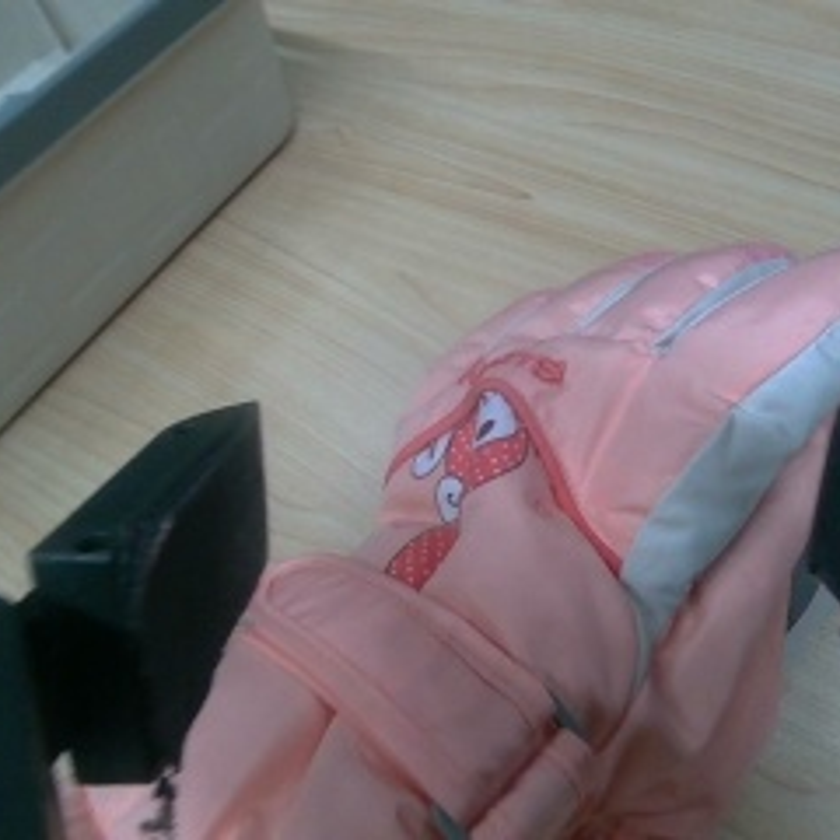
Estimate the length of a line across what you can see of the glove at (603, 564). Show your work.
Physical size ≈ 9.0 cm
Edge pixels: (387, 476), (782, 638)
Size in the image = √((782 − 387)² + (638 − 476)²) = 427 px
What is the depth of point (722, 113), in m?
0.319
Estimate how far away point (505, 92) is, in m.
0.345
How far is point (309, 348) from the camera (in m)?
0.278
